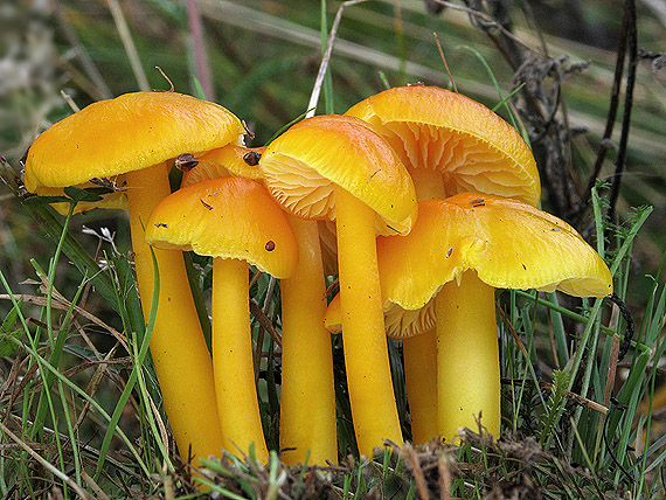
Prompt: Which of these two is the bigger thing: the mushroom cap at pixel (x=487, y=251), the mushroom at pixel (x=144, y=180)?
Response: mushroom

Prompt: What's the grasp width for the mushroom stem at pixel (x=174, y=327)? (in cm) Number only.
Response: 0.9

Prompt: Can u tell how long the mushroom stem at pixel (x=174, y=327) is
(in cm) Number only.
Response: 5.9

Prompt: How much is the width of the mushroom at pixel (x=144, y=180)? (in cm) Number only.
Response: 4.2

Prompt: What's the physical length of the mushroom cluster? (in cm) Number only.
Response: 11.4

Prompt: Distance, the mushroom stem at pixel (x=174, y=327) to the mushroom cap at pixel (x=487, y=251)? (in cm) Number only.
Response: 6.5

